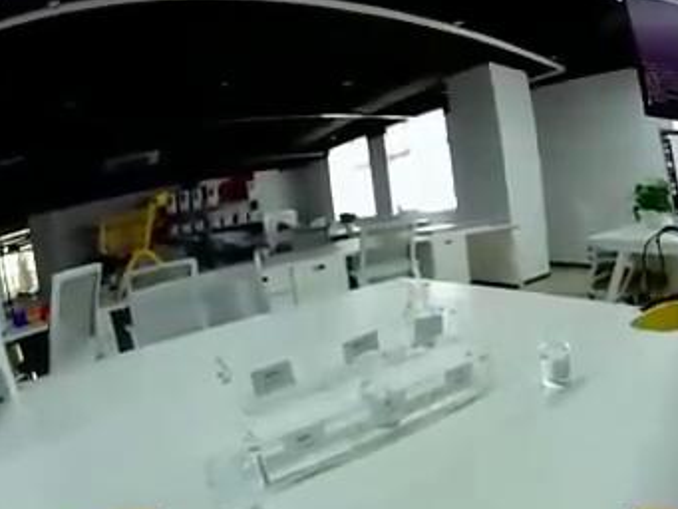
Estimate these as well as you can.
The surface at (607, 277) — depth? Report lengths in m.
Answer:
2.2
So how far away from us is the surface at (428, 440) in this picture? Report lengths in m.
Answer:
0.4
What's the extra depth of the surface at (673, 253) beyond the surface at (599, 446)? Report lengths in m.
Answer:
1.4
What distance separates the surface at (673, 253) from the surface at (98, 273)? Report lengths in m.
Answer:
2.8
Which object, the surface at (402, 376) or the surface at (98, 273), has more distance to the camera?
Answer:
surface at (98, 273)
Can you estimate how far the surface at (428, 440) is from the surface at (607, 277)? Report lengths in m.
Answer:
2.4
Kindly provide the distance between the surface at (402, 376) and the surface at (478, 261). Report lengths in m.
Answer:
4.4
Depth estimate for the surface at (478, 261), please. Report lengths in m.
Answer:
4.6
